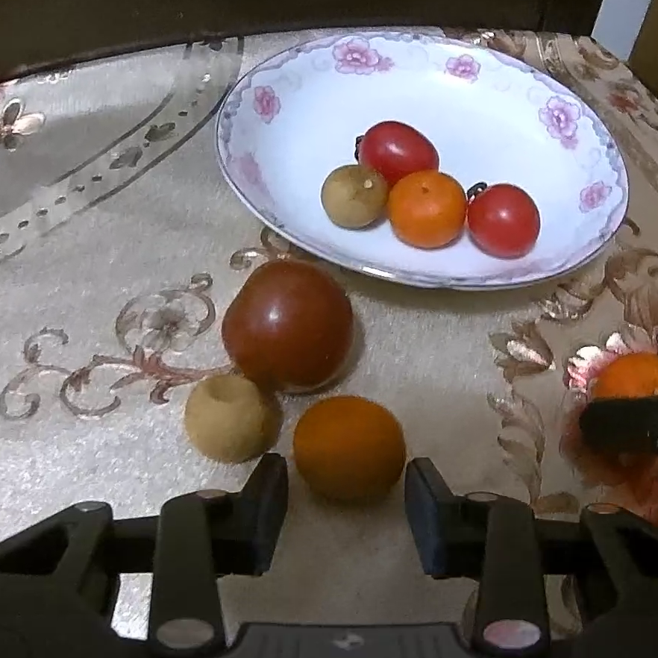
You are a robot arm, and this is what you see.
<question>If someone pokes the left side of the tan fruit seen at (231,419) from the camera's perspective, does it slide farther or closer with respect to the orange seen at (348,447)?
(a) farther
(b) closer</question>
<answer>(b) closer</answer>
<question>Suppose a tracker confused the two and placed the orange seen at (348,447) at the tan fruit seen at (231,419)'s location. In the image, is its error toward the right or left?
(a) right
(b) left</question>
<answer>(b) left</answer>
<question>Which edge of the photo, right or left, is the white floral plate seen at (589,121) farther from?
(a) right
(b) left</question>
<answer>(b) left</answer>
